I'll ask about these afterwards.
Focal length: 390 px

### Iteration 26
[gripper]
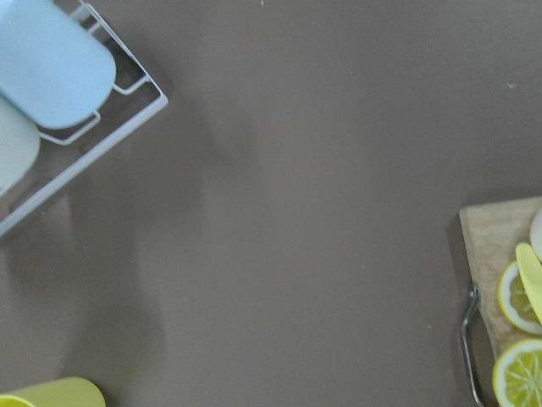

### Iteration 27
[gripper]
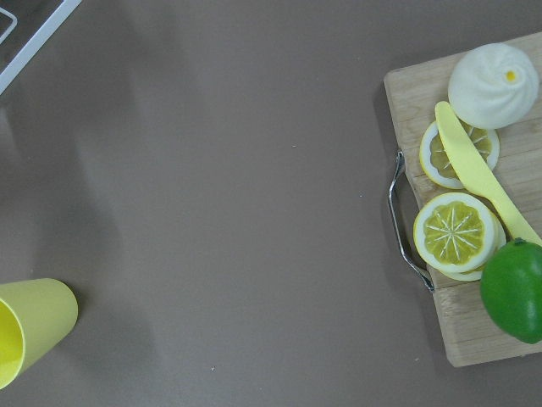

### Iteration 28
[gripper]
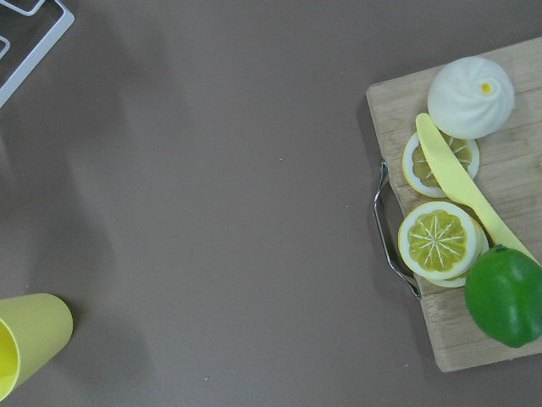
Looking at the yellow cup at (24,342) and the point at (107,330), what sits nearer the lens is the yellow cup at (24,342).
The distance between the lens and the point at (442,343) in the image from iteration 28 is 31.7 cm.
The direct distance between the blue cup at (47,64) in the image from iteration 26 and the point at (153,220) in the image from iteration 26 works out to 14.9 cm.
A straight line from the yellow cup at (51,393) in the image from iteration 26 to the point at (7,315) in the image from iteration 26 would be 11.1 cm long.
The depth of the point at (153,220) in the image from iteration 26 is 34.9 cm.
